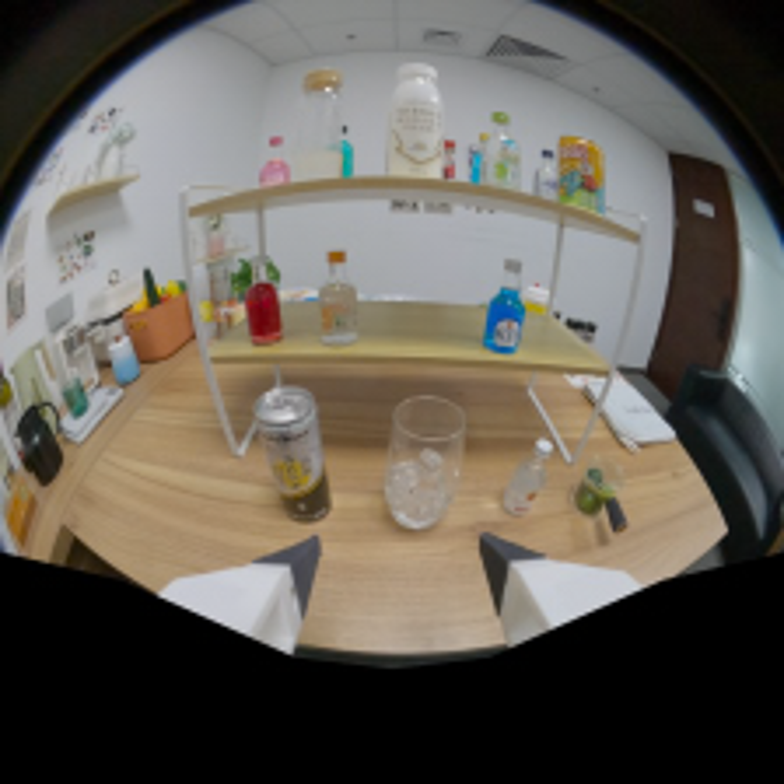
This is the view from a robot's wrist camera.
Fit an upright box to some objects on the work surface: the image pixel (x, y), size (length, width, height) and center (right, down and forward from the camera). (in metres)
silver beverage can: [288, 418], [0.051, 0.049, 0.145], [-0.091, 0.074, 0.283] m
glass with ice: [428, 435], [0.067, 0.064, 0.135], [0.030, 0.081, 0.288] m

